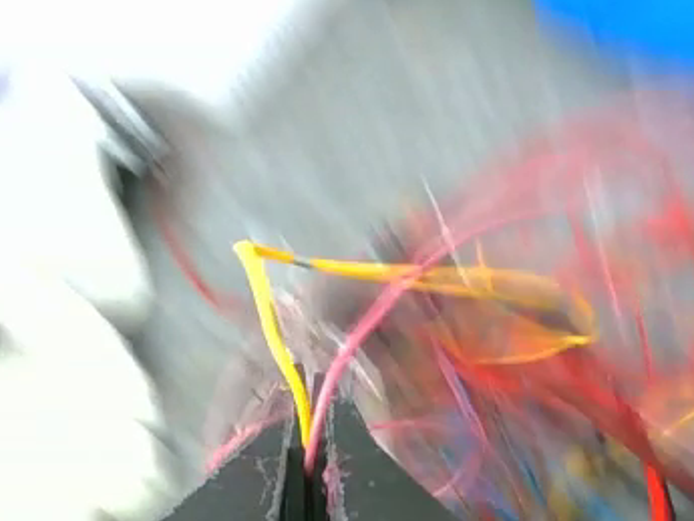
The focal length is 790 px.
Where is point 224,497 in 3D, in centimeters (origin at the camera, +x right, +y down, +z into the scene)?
(-1.4, 2.7, 8.7)

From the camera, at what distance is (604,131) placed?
1.558 ft

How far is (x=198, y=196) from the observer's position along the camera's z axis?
59.3 centimetres

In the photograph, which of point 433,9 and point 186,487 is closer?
point 186,487

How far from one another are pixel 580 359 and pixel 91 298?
1.113ft

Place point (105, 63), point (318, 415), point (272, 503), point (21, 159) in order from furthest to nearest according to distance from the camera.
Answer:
point (21, 159), point (105, 63), point (318, 415), point (272, 503)

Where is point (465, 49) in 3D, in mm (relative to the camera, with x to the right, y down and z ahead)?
(82, -146, 551)

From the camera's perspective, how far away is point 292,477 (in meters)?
0.10

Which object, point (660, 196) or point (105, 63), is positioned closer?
point (660, 196)

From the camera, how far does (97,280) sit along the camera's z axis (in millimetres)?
563

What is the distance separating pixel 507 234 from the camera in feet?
1.53

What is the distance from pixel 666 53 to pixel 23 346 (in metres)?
0.41

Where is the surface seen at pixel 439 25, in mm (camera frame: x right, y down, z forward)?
(66, -169, 571)

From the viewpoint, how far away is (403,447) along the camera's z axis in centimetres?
41.8

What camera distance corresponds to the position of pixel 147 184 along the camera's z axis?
595 millimetres

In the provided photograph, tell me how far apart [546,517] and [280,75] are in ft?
1.28

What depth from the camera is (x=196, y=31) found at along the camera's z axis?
20.45 inches

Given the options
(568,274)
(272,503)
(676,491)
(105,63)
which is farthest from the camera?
(105,63)

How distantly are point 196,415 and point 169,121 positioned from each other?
0.866 feet

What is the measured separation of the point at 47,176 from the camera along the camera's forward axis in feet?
1.92

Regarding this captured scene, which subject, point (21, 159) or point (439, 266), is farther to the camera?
point (21, 159)

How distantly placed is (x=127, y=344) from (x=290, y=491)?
0.48 meters

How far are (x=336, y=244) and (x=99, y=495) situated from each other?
21.5 cm
